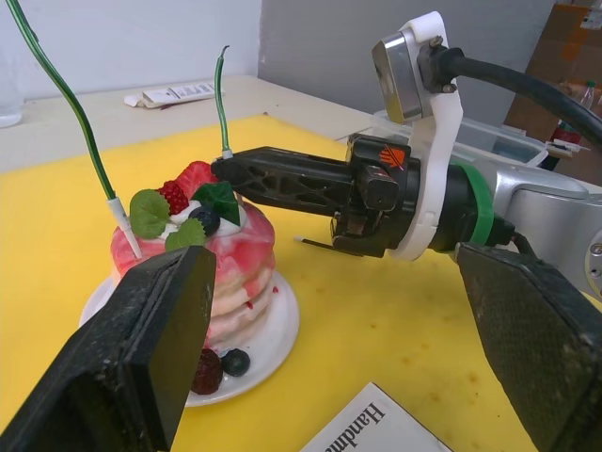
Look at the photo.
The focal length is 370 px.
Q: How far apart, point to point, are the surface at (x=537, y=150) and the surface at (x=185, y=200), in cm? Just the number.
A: 47.2
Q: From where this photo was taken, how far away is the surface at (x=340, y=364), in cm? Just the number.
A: 21.1
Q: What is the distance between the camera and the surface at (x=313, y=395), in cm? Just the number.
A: 19.3
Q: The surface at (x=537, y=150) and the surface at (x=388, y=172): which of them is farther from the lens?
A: surface at (x=537, y=150)
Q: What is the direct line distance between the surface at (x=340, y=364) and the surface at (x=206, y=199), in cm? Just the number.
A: 11.9
